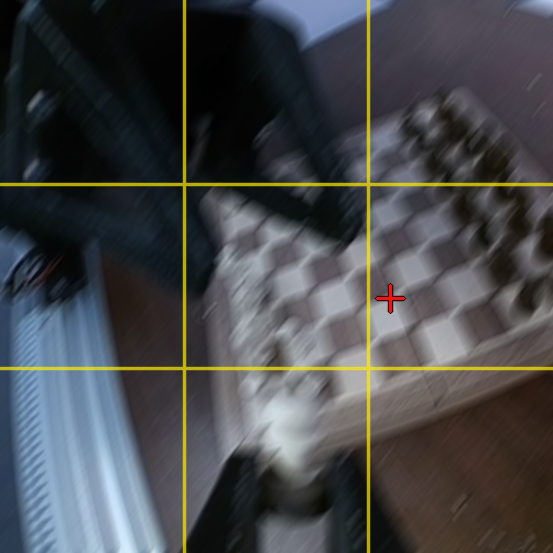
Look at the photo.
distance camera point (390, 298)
31.3 cm.

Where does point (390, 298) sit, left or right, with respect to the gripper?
Right.

